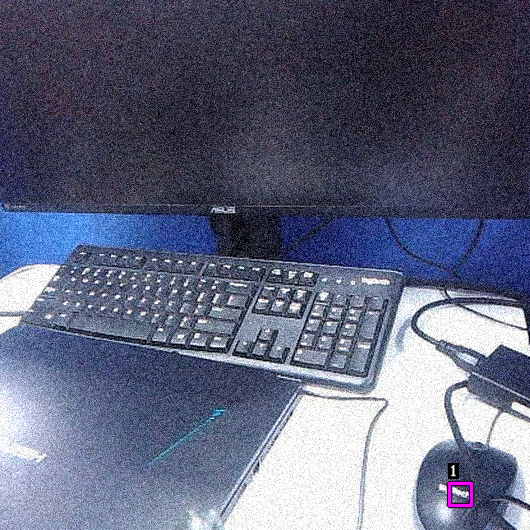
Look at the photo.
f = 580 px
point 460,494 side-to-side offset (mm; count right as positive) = 138
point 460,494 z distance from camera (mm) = 376
